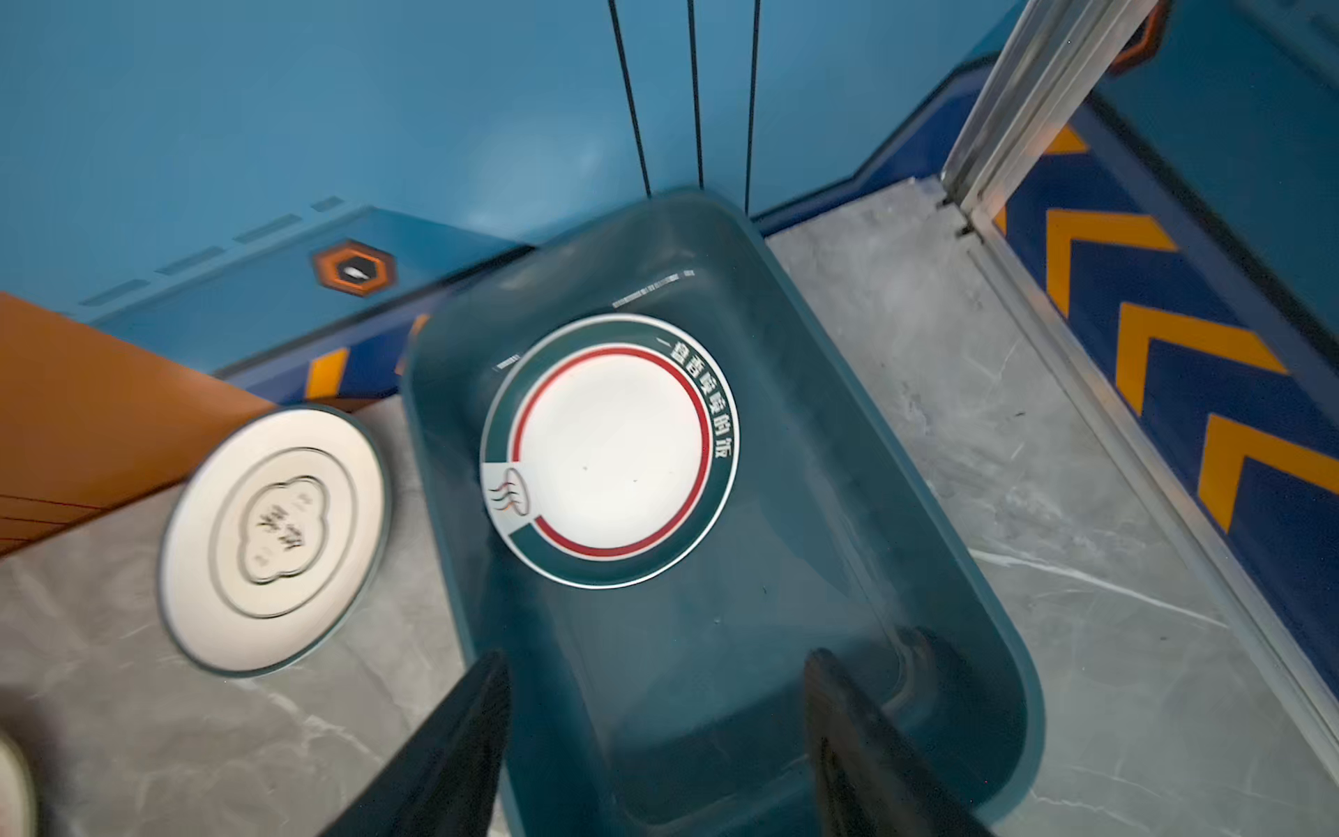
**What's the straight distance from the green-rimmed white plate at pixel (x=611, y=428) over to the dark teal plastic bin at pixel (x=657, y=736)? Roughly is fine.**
181 millimetres

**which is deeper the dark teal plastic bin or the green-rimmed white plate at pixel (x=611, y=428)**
the green-rimmed white plate

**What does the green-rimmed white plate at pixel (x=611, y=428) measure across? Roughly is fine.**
181 millimetres

